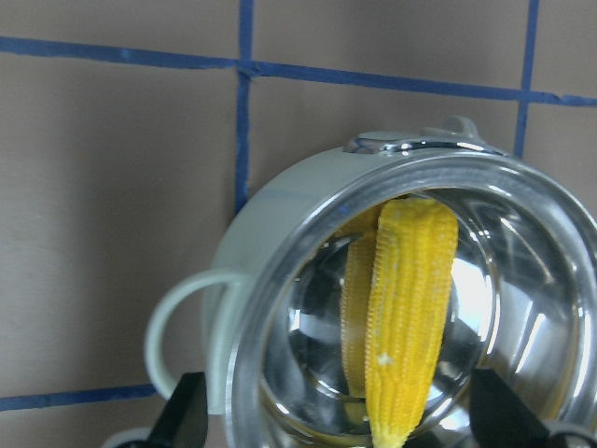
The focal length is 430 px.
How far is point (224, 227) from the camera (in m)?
0.33
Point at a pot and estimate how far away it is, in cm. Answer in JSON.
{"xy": [520, 321], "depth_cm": 33.4}
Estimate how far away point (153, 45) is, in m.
0.30
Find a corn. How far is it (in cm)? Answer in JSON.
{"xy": [417, 232], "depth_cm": 26.7}
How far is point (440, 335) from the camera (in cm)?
29.3
